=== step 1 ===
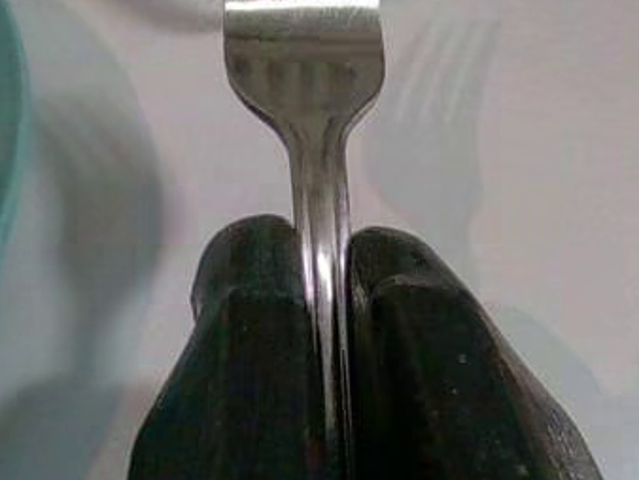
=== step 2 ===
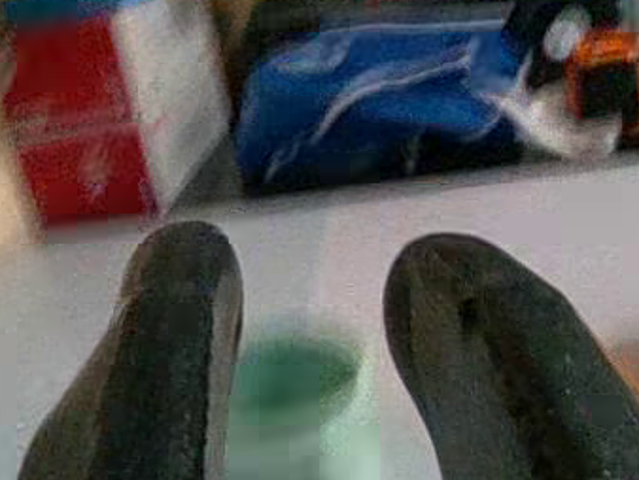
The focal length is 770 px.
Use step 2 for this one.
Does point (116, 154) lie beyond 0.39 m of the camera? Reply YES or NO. YES
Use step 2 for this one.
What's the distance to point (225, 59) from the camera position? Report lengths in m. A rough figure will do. 1.08
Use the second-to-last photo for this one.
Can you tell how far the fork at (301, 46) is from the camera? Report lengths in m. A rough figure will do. 0.11
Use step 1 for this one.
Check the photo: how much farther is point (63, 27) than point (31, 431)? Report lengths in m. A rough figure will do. 0.06
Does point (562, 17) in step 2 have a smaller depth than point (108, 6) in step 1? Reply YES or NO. NO
